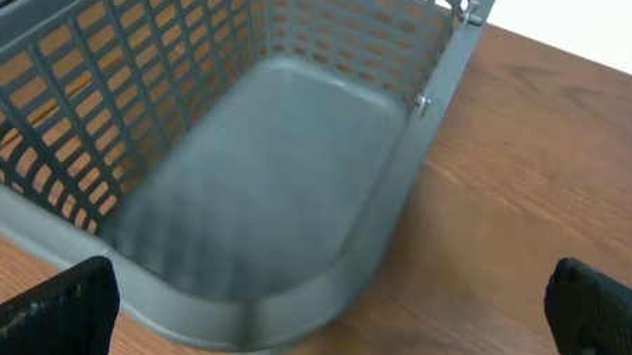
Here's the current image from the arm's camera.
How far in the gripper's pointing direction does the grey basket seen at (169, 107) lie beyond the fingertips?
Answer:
The axial distance from the jaws to the grey basket seen at (169, 107) is 38.2 centimetres.
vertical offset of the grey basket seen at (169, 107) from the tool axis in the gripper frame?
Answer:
The gripper's vertical error to the grey basket seen at (169, 107), expressed in its own frame, is 13.2 centimetres down.
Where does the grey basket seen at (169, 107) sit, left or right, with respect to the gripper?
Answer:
With respect to the fingers, the grey basket seen at (169, 107) is located on the left.
